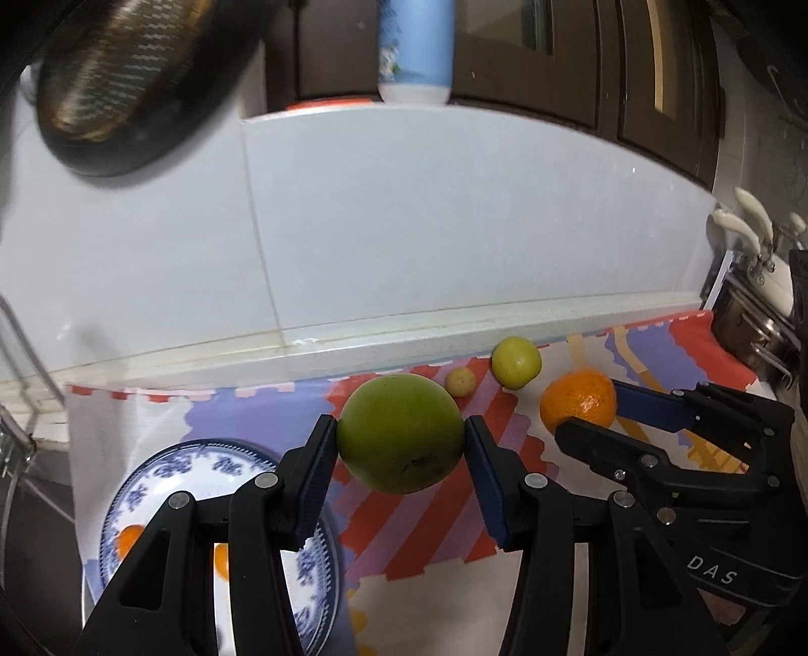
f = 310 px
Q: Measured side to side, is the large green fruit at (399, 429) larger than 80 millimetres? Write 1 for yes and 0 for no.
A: 0
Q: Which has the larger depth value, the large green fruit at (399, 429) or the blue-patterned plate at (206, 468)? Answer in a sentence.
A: The more distant is the blue-patterned plate.
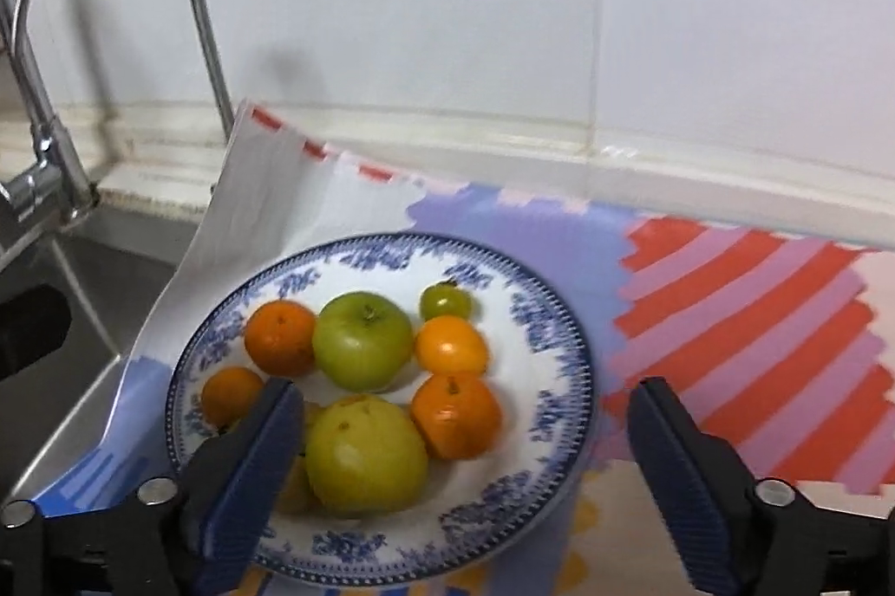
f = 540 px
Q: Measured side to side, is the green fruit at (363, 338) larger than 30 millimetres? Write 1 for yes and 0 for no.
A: 1
